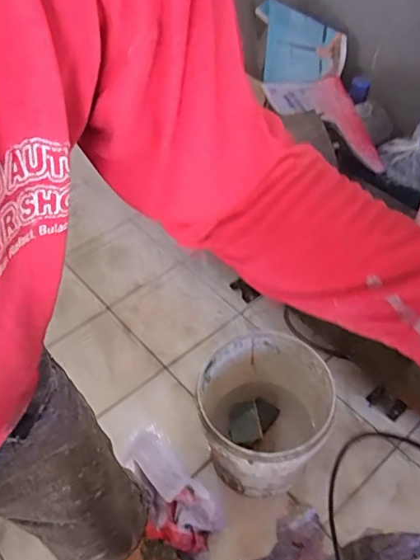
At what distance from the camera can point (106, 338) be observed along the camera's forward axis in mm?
1531

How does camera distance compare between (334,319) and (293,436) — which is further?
(293,436)

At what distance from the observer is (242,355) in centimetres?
124.4

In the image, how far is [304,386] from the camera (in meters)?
1.21

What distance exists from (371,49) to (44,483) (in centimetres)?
157.5

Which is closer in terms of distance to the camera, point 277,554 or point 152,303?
point 277,554

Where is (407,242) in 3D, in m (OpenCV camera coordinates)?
(0.121, -0.022, 0.309)

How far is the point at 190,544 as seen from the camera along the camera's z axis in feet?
3.66

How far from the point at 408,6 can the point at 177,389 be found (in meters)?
1.28

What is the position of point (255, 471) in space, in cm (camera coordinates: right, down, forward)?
(9.6, 40.3, 104.4)

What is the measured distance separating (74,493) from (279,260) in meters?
0.42

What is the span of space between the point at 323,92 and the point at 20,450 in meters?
1.47

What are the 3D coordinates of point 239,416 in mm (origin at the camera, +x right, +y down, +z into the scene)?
(71, 328, 1204)

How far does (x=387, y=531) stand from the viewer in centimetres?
114.9

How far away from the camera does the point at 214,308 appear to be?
159.9 cm

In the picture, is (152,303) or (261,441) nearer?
(261,441)

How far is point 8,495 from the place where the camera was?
0.56m

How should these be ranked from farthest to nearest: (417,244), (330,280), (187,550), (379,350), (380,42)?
(380,42)
(379,350)
(187,550)
(330,280)
(417,244)

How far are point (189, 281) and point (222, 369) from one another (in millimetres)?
485

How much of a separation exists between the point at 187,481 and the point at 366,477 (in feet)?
1.51

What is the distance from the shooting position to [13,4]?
7.87 inches

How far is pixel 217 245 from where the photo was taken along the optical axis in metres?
0.39

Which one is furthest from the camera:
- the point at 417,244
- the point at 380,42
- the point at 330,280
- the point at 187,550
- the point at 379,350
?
the point at 380,42
